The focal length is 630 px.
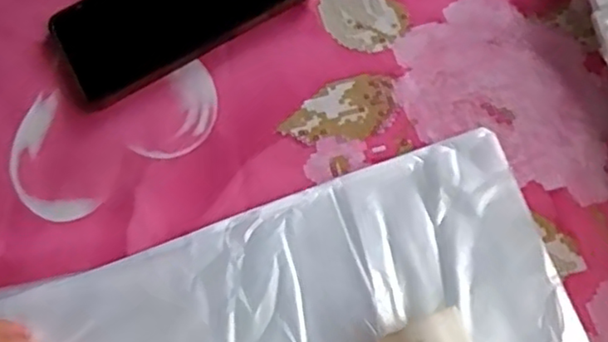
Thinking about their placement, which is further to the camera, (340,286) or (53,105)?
(53,105)

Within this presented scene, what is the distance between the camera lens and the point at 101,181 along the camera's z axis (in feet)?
1.228

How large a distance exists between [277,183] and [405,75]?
0.102 metres

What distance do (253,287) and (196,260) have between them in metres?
0.035

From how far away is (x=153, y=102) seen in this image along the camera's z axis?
1.269 ft

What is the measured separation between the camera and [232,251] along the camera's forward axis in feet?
1.151

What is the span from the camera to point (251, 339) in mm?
340

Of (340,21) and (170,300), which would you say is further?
(340,21)

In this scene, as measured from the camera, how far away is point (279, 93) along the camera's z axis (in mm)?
387

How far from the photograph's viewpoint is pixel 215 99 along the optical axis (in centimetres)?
38.7

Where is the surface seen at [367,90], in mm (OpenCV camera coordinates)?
(38, -50, 382)

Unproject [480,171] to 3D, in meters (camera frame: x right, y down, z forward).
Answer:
(0.096, -0.001, 0.351)

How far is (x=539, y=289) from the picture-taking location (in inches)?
13.19

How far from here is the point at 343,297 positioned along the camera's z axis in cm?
34.1

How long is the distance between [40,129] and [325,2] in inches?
7.72

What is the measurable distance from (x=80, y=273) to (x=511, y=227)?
0.771ft

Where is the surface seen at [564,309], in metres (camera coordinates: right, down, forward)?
(0.131, 0.068, 0.332)

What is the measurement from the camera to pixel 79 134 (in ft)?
1.259

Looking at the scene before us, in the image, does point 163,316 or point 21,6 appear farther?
point 21,6

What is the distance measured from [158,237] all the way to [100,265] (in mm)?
35
